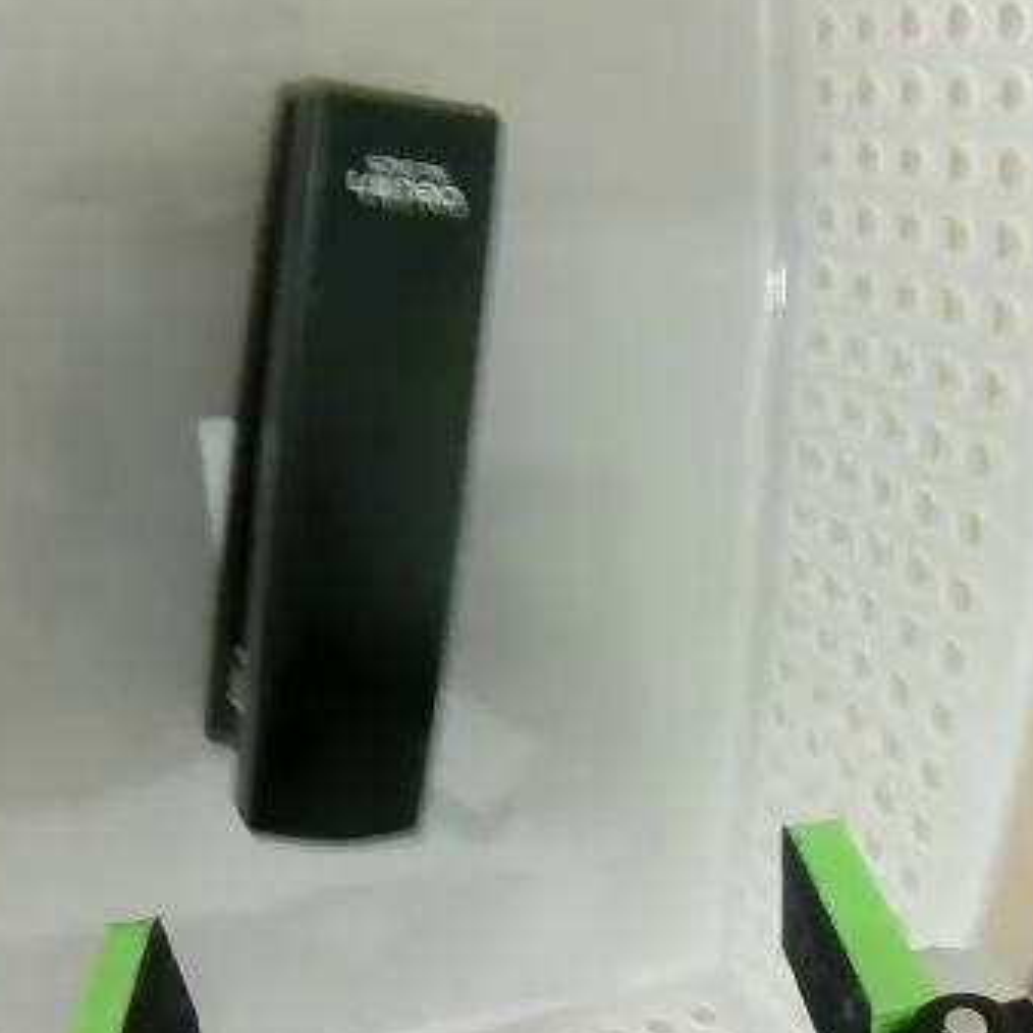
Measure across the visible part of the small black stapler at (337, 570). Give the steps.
Physical size ≈ 10.9 cm
Edges: (307, 842), (390, 92)
Size in pixels = √((390 − 307)² + (842 − 92)²) = 755 px
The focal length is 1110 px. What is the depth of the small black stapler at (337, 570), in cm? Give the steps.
Distance = focal length × physical size / size in pixels = 1110 × 10.9 / 755 = 16.0 cm
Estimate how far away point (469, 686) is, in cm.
22.3
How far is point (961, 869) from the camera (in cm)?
18.2
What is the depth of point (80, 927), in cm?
21.9
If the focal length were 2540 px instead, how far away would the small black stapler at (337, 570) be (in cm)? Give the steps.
Distance = focal length × physical size / size in pixels = 2540 × 10.9 / 755 = 36.7 cm
